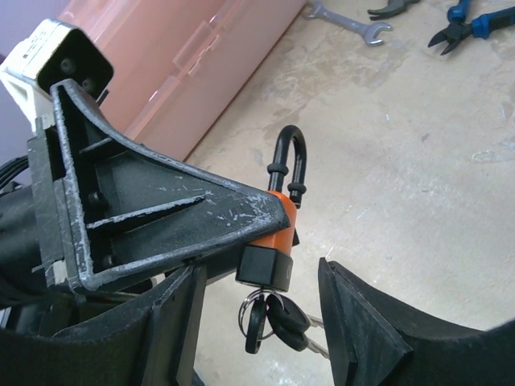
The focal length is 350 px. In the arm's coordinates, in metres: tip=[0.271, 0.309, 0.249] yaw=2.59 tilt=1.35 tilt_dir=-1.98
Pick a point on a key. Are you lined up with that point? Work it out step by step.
Key: at (289, 315)
Spot straight below the gripper: (261, 259)
Gap right in the image ≈ -0.004 m
Gap up in the image ≈ -0.019 m
Image right, in the arm's axes = (cos(yaw), sin(yaw)) = (cos(2.59), sin(2.59)) = (-0.852, 0.524)
Image up, in the arm's axes = (-sin(yaw), cos(yaw)) = (-0.524, -0.852)
Move = gap right * image right + gap up * image up = -0.004 * (-0.852, 0.524) + (-0.019) * (-0.524, -0.852) = (0.013, 0.014) m
Target = tip + move = (0.271, 0.309) + (0.013, 0.014) = (0.284, 0.323) m
Distance to move = sqrt(0.013^2 + 0.014^2) = 0.019 m
Lined up (within 0.02 m)? 0.019 < 0.02, so yes
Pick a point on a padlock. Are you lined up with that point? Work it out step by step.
Padlock: at (265, 264)
Spot straight below the gripper: (261, 259)
Gap right in the image ≈ 0.002 m
Gap up in the image ≈ -0.003 m
Image right, in the arm's axes = (cos(yaw), sin(yaw)) = (cos(2.59), sin(2.59)) = (-0.852, 0.524)
Image up, in the arm's axes = (-sin(yaw), cos(yaw)) = (-0.524, -0.852)
Move = gap right * image right + gap up * image up = 0.002 * (-0.852, 0.524) + (-0.003) * (-0.524, -0.852) = (0.000, 0.004) m
Target = tip + move = (0.271, 0.309) + (0.000, 0.004) = (0.271, 0.313) m
Distance to move = sqrt(0.000^2 + 0.004^2) = 0.004 m
Lined up (within 0.02 m)? 0.004 < 0.02, so yes
